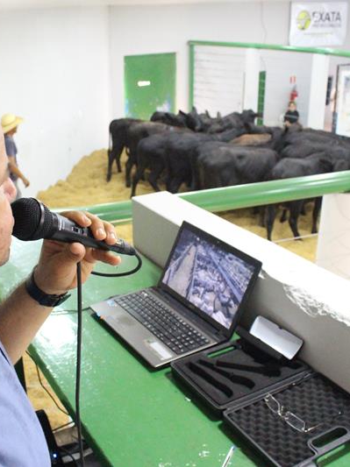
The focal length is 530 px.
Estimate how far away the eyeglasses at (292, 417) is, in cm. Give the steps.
Endpoints: (262, 398), (311, 431)
Physical size ~ 10.9 cm
Size in the image = sqrt((311 - 262)**2 + (431 - 398)**2) = 59 px
Depth = focal length * physical size / size in the image = 530 * 10.9 / 59 = 97.9 cm
